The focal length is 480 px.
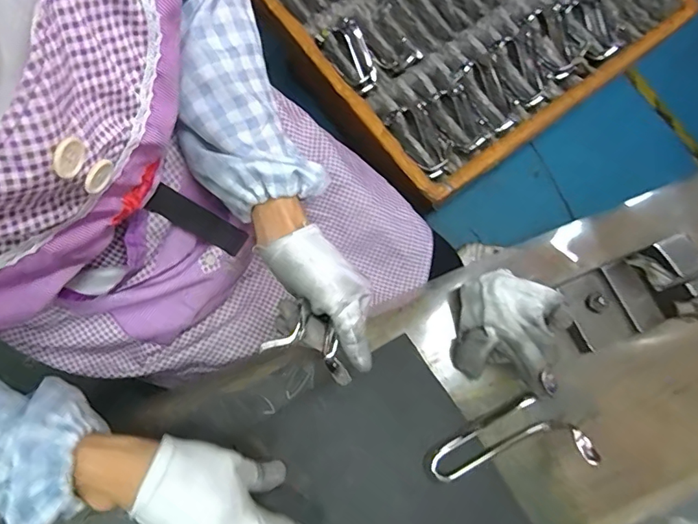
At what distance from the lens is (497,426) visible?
43.1 centimetres

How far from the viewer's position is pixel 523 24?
2.629ft

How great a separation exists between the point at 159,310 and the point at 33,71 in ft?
0.905

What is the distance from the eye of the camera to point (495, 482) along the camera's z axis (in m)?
0.411

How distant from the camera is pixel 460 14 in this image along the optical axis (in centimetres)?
83.0

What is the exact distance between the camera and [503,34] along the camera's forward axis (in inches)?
31.43

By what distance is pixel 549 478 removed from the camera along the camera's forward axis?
1.397 feet

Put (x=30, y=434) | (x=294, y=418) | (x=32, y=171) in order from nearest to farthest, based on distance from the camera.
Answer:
(x=32, y=171), (x=30, y=434), (x=294, y=418)

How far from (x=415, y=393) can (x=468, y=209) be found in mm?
998

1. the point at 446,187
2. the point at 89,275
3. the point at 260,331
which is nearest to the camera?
the point at 89,275

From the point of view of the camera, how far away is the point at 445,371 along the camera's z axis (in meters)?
0.439

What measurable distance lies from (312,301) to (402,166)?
428mm

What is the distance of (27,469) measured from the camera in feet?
0.965

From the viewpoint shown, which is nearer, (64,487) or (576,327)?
(64,487)

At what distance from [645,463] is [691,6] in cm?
74.7

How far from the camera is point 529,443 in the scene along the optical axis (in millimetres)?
430

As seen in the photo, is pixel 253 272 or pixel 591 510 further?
pixel 253 272

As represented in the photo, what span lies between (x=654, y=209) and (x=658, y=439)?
208 millimetres

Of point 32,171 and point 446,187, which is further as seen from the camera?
point 446,187

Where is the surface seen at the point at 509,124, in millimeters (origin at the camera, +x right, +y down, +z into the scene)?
(255, -219, 791)

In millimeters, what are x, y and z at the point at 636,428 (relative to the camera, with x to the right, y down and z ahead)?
(250, 146, 442)

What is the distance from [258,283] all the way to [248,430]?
0.156 m

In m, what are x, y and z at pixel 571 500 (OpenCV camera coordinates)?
(0.187, 0.201, 0.422)
